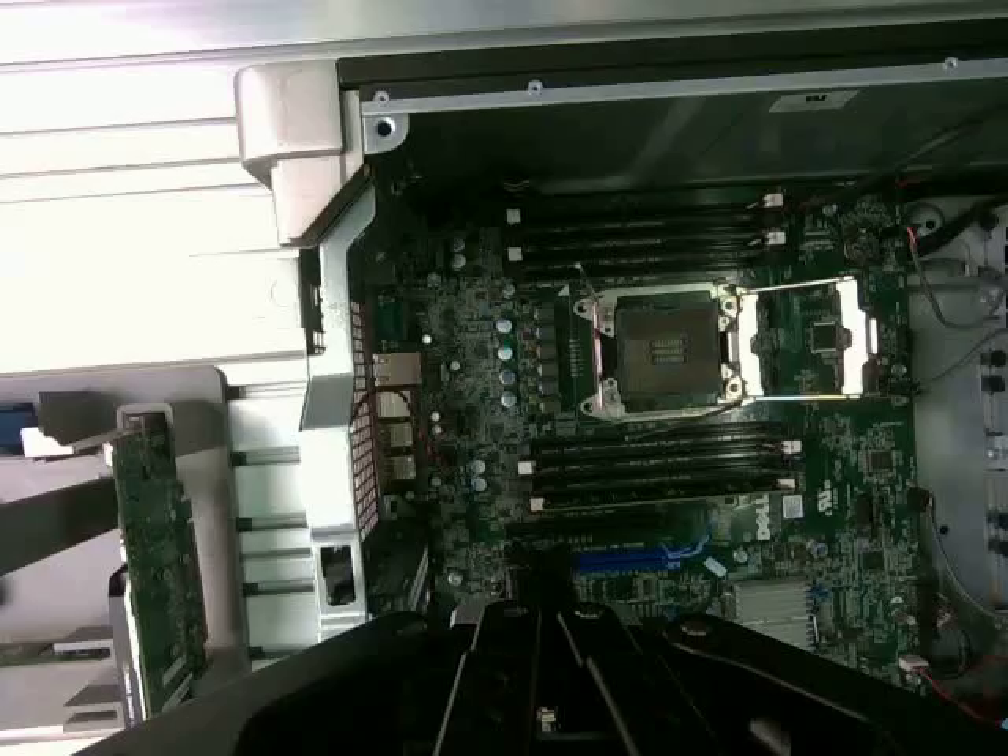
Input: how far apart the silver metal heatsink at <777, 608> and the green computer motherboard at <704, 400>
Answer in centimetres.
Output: 12.7 centimetres
